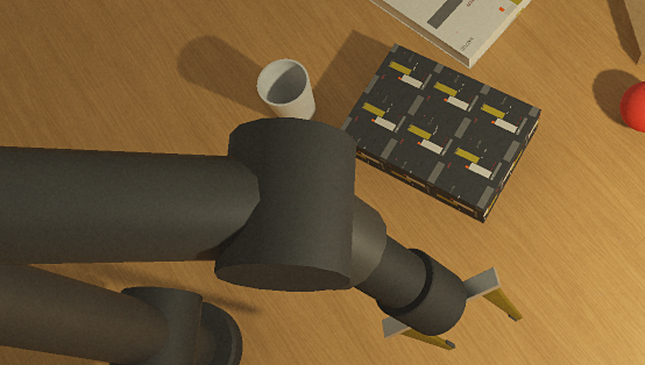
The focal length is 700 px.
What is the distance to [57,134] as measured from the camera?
1.095m

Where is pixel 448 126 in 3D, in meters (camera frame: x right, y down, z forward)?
(0.167, -0.075, 0.906)

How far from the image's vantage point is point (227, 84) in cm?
106.5

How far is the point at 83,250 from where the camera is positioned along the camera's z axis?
0.424 m

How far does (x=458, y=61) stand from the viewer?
999mm

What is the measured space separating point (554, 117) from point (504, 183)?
12.5 cm

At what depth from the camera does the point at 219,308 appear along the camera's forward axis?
0.914 meters

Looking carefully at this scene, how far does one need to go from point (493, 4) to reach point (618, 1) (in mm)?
182

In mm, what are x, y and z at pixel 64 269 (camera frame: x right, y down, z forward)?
(-359, 121, 1014)

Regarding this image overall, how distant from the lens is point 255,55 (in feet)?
3.520

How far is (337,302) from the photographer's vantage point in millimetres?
916

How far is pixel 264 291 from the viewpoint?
942 millimetres

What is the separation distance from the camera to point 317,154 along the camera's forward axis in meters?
0.459

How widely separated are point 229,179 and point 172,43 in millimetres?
718

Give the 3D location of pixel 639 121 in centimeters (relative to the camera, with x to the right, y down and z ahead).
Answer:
(41.0, -7.9, 86.7)

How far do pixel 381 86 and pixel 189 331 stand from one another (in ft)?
1.329
